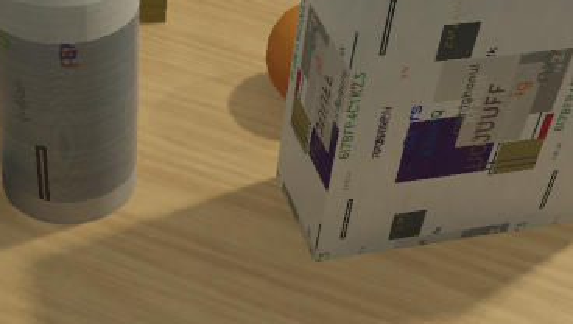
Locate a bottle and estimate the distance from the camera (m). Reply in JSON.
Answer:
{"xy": [63, 38], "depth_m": 0.400}

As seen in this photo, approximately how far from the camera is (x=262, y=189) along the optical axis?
0.506m

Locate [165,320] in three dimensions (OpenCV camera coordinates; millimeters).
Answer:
(-54, 71, 435)

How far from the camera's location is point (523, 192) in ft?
1.588

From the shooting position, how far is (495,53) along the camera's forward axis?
0.415m

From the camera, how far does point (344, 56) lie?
40.1 centimetres

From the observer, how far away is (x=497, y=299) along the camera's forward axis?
1.532ft

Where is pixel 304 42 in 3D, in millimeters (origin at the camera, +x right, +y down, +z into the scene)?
(8, -54, 445)

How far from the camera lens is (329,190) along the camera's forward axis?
440mm

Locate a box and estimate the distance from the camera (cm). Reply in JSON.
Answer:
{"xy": [503, 7], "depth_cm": 39.9}

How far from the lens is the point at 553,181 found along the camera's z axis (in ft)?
1.592

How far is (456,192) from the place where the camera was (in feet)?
1.537
